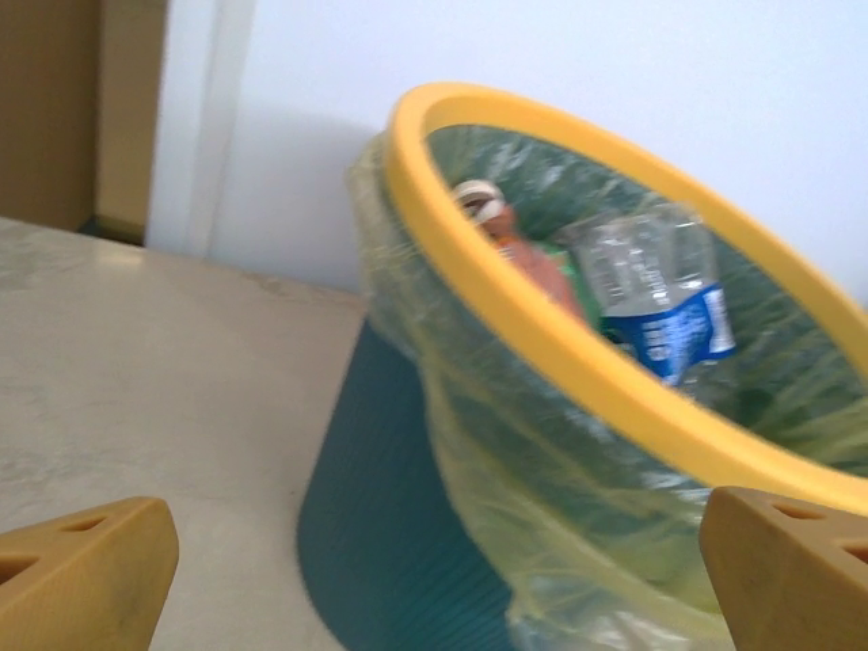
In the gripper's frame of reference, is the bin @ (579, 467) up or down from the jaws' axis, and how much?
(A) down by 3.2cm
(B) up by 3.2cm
(A) down by 3.2cm
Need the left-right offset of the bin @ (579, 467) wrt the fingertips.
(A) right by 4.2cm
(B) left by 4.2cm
(A) right by 4.2cm
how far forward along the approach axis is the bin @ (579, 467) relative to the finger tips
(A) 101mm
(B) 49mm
(B) 49mm
